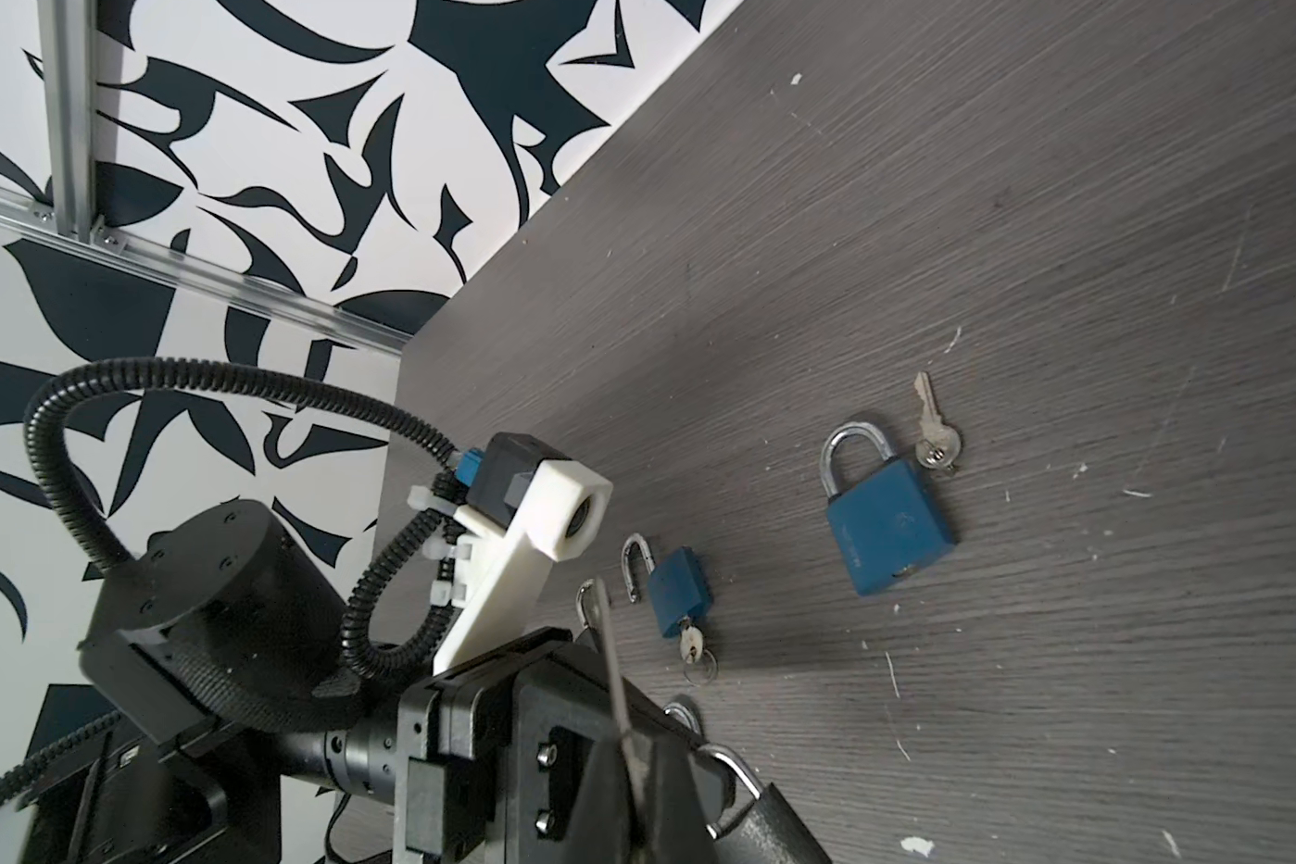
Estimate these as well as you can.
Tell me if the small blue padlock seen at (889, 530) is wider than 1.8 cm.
yes
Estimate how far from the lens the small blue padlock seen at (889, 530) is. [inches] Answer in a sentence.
In camera coordinates, the small blue padlock seen at (889, 530) has a depth of 10.3 in.
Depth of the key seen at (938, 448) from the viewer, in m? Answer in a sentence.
The distance from the camera to the key seen at (938, 448) is 0.266 m.
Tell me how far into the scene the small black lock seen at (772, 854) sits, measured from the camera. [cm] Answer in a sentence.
The z-distance from the camera to the small black lock seen at (772, 854) is 19.8 cm.
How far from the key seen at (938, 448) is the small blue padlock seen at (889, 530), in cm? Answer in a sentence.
The direct distance between the small blue padlock seen at (889, 530) and the key seen at (938, 448) works out to 4.0 cm.
